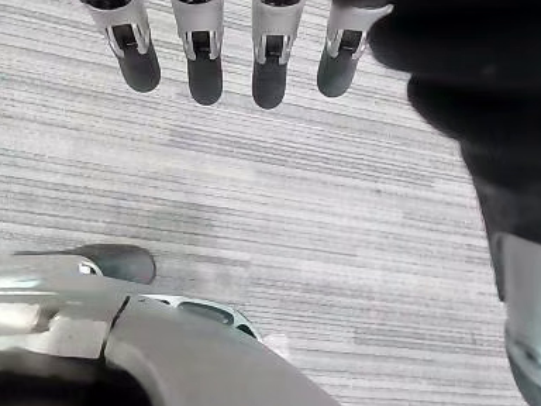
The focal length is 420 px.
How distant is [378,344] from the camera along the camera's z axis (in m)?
0.64

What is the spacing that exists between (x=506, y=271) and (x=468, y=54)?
42mm

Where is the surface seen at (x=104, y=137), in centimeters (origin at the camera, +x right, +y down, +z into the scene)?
(-20.9, -8.3, 53.2)

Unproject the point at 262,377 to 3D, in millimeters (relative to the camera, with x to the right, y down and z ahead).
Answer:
(-2, 48, 119)

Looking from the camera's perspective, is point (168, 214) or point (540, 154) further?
point (168, 214)

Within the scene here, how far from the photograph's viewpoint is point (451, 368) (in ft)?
2.20

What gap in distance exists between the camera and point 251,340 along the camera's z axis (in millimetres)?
146

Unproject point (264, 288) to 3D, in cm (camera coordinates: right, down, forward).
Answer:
(-0.9, 11.7, 58.9)

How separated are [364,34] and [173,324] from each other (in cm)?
11.4

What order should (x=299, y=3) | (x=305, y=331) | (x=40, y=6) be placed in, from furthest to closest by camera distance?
(x=305, y=331) → (x=40, y=6) → (x=299, y=3)

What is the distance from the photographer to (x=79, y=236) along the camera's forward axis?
52.9cm

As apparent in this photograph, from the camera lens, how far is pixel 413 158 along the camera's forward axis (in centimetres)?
63.9

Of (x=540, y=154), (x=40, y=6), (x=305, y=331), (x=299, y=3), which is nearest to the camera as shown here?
(x=540, y=154)

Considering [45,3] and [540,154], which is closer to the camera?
[540,154]

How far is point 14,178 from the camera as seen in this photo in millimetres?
510

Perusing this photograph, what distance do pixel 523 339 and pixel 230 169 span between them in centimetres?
50.1

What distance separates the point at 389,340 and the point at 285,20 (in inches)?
23.23

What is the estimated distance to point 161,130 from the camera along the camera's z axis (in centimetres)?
54.7

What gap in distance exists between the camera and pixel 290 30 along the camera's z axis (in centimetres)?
14.7

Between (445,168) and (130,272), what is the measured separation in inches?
18.82

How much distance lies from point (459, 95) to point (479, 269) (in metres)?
0.69

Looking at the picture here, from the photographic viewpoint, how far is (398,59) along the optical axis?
73 millimetres

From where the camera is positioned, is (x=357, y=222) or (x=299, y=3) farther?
(x=357, y=222)
